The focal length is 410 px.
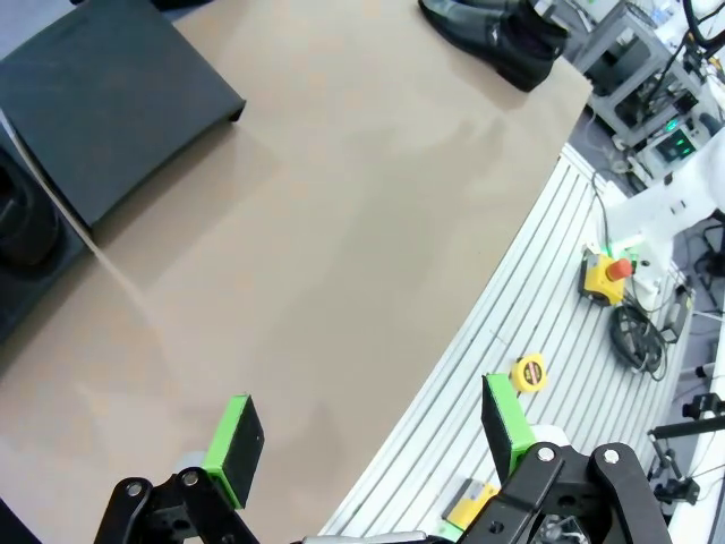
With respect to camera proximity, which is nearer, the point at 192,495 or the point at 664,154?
the point at 192,495

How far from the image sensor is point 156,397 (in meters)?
0.353

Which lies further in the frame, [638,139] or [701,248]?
[701,248]

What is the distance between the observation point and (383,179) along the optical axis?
503 millimetres

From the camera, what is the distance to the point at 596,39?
1860 mm

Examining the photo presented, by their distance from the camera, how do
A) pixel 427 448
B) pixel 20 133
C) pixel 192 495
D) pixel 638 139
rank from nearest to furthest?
pixel 192 495 < pixel 20 133 < pixel 427 448 < pixel 638 139

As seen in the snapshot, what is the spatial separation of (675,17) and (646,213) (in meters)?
1.716

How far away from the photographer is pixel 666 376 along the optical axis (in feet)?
2.414

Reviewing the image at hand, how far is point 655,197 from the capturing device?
65.5cm

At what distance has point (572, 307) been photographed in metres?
0.712

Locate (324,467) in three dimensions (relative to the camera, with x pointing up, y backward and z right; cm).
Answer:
(-18.8, -38.0, -4.0)

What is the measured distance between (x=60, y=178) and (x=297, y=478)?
373mm

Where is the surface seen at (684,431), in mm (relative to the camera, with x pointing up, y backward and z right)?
(-240, -472, 502)

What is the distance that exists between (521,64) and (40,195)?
70.6 cm

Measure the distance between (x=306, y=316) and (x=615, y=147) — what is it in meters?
2.494

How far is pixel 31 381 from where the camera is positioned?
1.021ft

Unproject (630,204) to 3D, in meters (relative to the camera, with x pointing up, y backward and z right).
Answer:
(0.154, -0.727, 0.556)

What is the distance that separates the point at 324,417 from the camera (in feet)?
1.300

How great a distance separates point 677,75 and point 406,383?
7.167ft

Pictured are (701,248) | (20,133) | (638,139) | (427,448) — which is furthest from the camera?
(701,248)

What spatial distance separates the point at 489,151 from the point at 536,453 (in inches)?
22.02

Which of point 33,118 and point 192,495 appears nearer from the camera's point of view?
point 192,495

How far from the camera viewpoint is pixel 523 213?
559 millimetres
